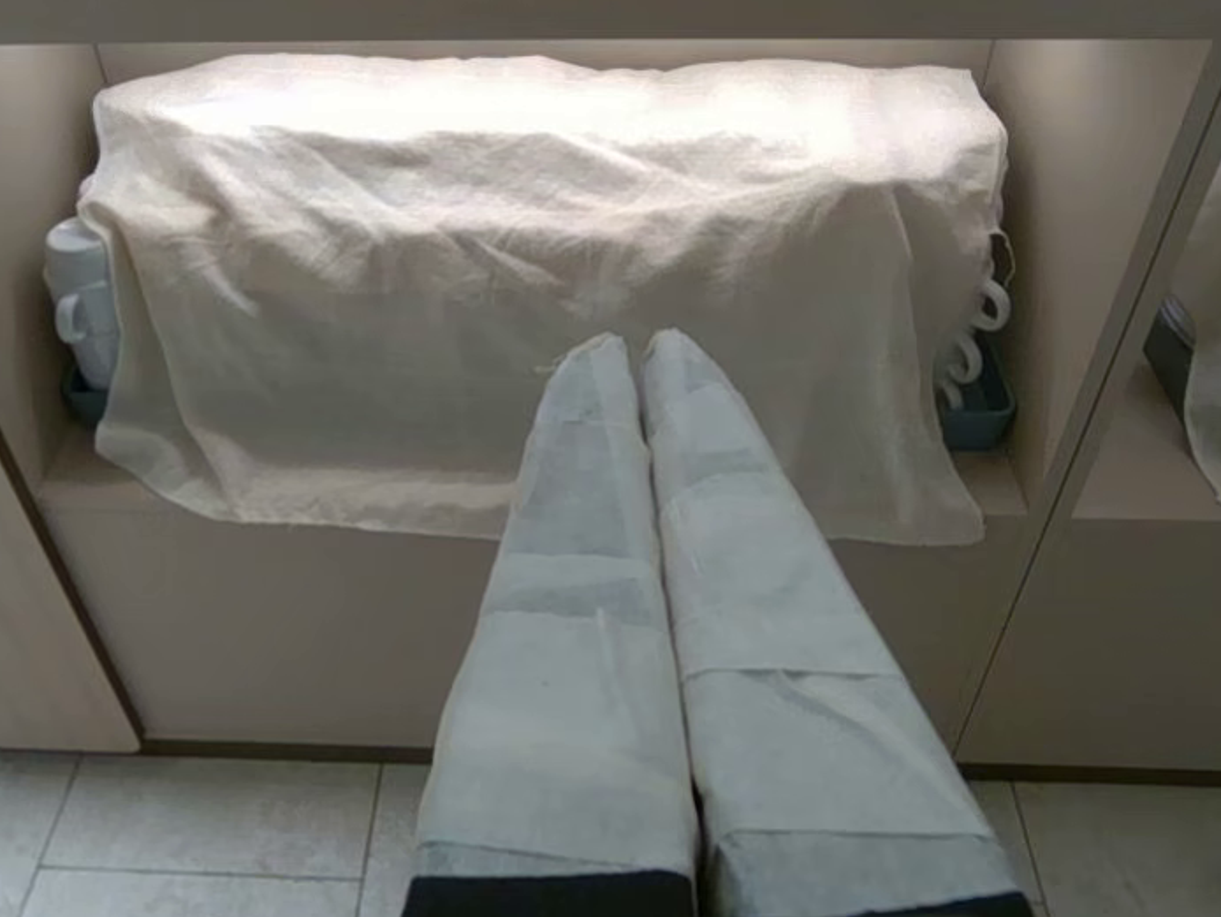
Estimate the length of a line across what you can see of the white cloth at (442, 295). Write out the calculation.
Physical span ~ 67.6 cm
Endpoints: (117, 290), (974, 304)
Span in the image = sqrt((974 - 117)**2 + (304 - 290)**2) = 857 px
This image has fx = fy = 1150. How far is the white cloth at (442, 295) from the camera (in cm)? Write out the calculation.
Distance from the camera = focal length * physical span / span in the image = 1150 * 67.6 / 857 = 90.7 cm
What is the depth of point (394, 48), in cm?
102.1
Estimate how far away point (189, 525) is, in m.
0.963
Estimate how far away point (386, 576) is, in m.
0.990
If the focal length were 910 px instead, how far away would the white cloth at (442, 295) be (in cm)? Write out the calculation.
Distance from the camera = focal length * physical span / span in the image = 910 * 67.6 / 857 = 71.8 cm
